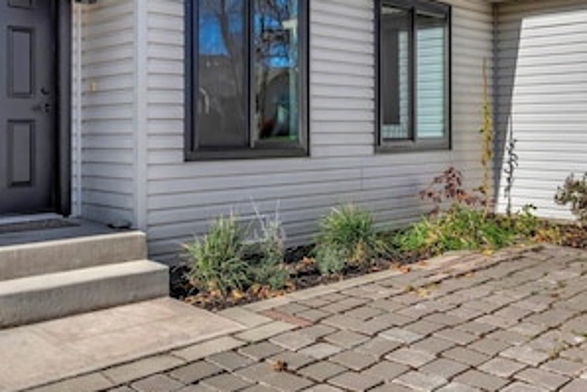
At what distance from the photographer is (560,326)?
4.27 m

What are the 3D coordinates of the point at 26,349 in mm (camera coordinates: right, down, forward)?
(-1438, 817, 3861)

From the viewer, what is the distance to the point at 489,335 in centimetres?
409

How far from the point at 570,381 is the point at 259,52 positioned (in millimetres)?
3744

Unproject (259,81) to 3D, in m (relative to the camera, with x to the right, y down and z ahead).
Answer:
(-0.30, -1.02, 5.96)

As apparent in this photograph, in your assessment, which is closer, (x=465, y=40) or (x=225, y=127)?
(x=225, y=127)

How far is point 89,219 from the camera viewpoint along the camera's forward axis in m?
5.75

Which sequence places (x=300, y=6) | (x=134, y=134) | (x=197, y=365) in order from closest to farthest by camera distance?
(x=197, y=365), (x=134, y=134), (x=300, y=6)

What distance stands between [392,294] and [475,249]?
6.39 ft

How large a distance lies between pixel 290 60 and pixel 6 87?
2.39 m

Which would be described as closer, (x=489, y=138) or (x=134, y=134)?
(x=134, y=134)

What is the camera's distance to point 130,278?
186 inches

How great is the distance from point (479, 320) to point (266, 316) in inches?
54.0

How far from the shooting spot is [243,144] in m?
5.89

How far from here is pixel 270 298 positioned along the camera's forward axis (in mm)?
4971

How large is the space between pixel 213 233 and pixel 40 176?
160 cm

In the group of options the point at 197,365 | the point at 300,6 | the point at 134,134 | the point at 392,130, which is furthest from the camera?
the point at 392,130

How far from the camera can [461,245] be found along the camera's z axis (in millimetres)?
6779

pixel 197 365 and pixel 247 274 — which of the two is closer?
pixel 197 365

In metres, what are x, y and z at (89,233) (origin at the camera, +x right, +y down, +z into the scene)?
(-1.48, 0.26, 5.08)

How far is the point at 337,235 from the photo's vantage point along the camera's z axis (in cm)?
611

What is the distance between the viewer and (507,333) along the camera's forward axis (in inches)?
162

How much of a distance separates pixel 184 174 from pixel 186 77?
2.53 ft
